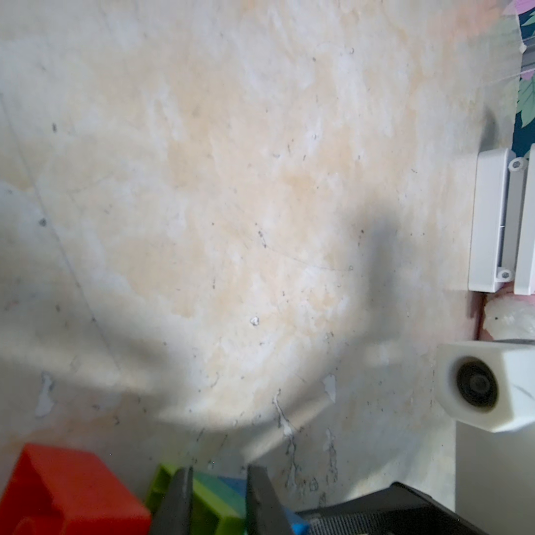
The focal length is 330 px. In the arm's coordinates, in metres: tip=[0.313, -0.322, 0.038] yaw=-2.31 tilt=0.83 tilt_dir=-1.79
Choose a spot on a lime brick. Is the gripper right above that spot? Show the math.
Lime brick: pixel (217, 517)
Where the gripper would land: (222, 483)
Gap right in the picture ≈ -0.010 m
Gap up in the picture ≈ -0.001 m
Picture right, in the arm's axes = (cos(yaw), sin(yaw)) = (cos(-2.31), sin(-2.31)) = (-0.674, -0.739)
Picture up, in the arm's axes = (-sin(yaw), cos(yaw)) = (0.739, -0.674)
Move = gap right × picture right + gap up × picture up = -0.010 × (-0.674, -0.739) + (-0.001) × (0.739, -0.674) = (0.006, 0.008) m
Goal = tip + move = (0.313, -0.322) + (0.006, 0.008) = (0.319, -0.314) m
Distance to move = √(0.006² + 0.008²) = 0.010 m
Lined up (within 0.02 m)? 0.010 < 0.02, so yes
